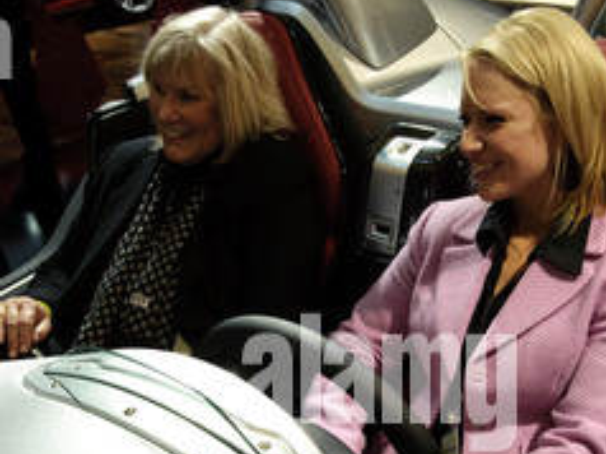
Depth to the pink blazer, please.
2.36 meters
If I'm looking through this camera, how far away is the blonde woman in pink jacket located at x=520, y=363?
2.36 meters
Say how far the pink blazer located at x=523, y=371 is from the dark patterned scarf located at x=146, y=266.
0.68 meters
